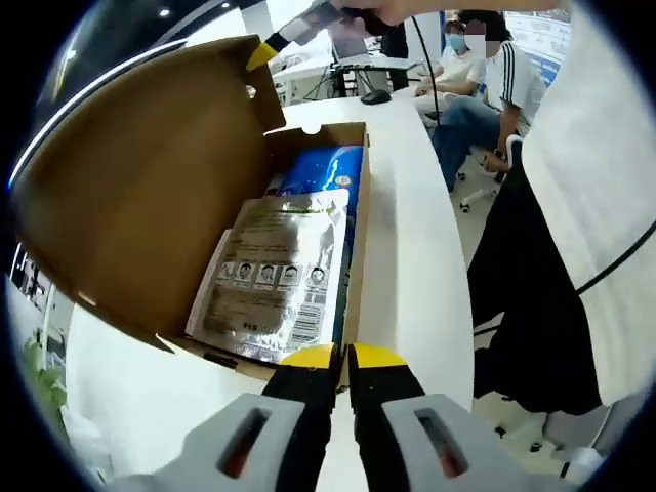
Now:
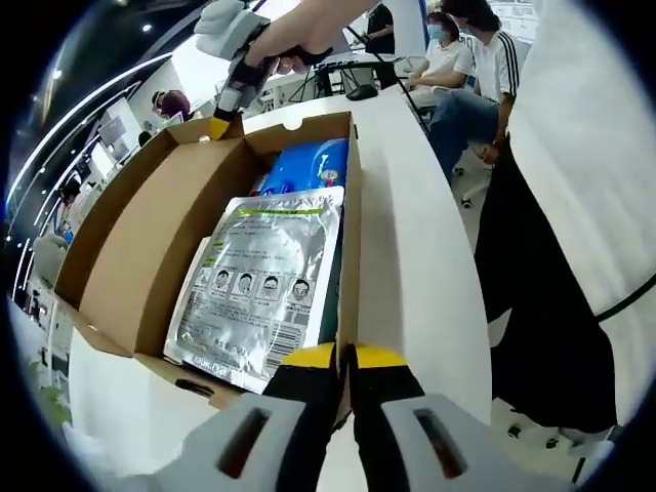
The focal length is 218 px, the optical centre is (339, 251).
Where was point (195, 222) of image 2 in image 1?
[216, 214]
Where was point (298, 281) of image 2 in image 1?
[315, 269]
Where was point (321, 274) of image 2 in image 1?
[333, 264]
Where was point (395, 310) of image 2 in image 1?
[393, 302]
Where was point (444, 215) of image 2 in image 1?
[442, 222]
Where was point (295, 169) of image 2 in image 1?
[311, 172]
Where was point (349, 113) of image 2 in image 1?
[364, 123]
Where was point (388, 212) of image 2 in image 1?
[392, 216]
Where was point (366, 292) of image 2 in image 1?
[369, 285]
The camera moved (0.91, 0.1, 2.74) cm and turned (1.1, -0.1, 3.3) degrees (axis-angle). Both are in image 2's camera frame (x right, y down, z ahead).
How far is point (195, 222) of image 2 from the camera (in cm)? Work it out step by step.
Match in image 1: (216, 214)
Lens distortion: too large to triangulate
Estimated depth ≈ 17.7 cm
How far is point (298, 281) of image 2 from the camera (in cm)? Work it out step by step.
Match in image 1: (315, 269)
Lens distortion: small
Corrected for the turn = (315, 269) rotated by (-1.1, 0.1, -3.3) degrees = (317, 275)
Parallax in x = 317 - 298 = 19 px
Pixels from centre = 317 - 339 = -22 px
Depth = (focal length * move right - pixels from centre * move ahead) / parallax = (218 * 0.91 - (-22) * 2.74) / 19 = (198.38 - (-60.28)) / 19 = 258.66 / 19 = 13.6 cm
